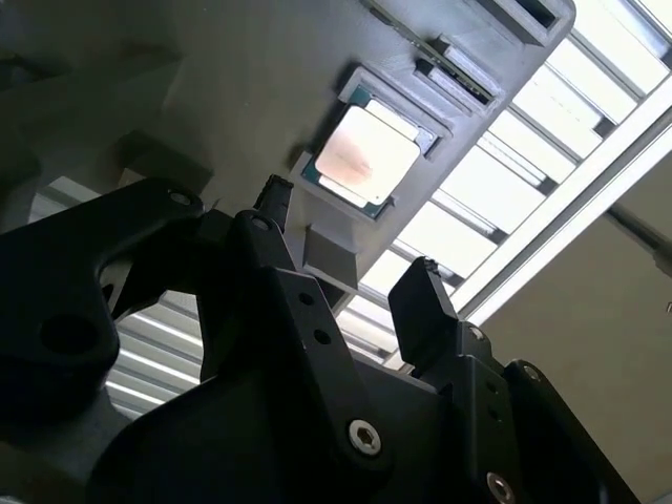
How far into the scene is point (x=462, y=167), counting from the camera?
(A) 47 cm
(B) 6 cm
(C) 11 cm
(D) 23 cm
D
How far is point (x=382, y=45) from where the picture was taken?
(A) 9 cm
(B) 19 cm
B
Camera-to-point (x=665, y=286) range?
(A) 41 cm
(B) 129 cm
(C) 73 cm
(D) 23 cm
B
Checking: how far is point (x=332, y=204) from my camera right now?
(A) 22 cm
(B) 11 cm
A
How far is point (x=400, y=398) from me, looking through this camera?
(A) 4 cm
(B) 16 cm
(C) 8 cm
(D) 2 cm
C
What is the direct line distance between point (x=665, y=286) and point (x=633, y=120)?
(A) 49 cm
(B) 98 cm
(C) 139 cm
(D) 69 cm
C
Please determine whether point (x=359, y=360) is closer to the camera than point (x=633, y=120).
(A) Yes
(B) No
A
